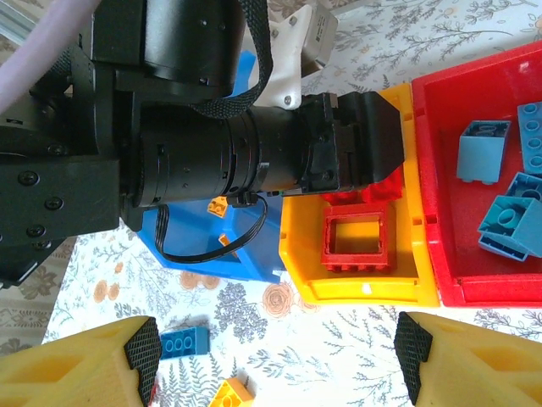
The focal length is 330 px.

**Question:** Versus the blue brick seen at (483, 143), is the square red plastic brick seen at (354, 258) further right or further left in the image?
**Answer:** left

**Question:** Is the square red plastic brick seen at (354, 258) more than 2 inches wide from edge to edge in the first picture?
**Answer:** Yes

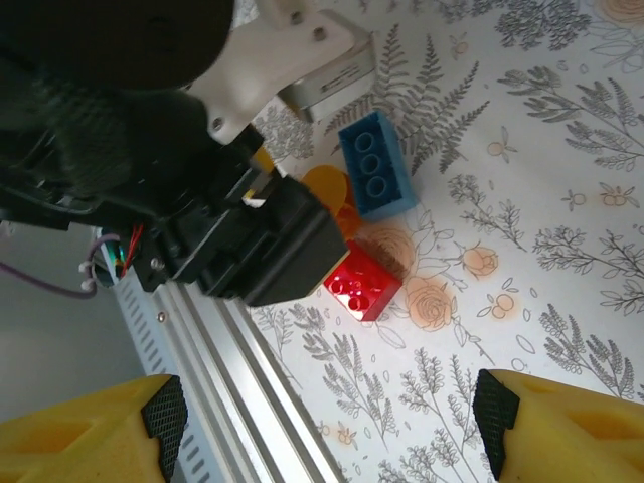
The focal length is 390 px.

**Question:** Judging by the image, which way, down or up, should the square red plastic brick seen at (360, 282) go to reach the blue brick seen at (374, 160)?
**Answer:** up

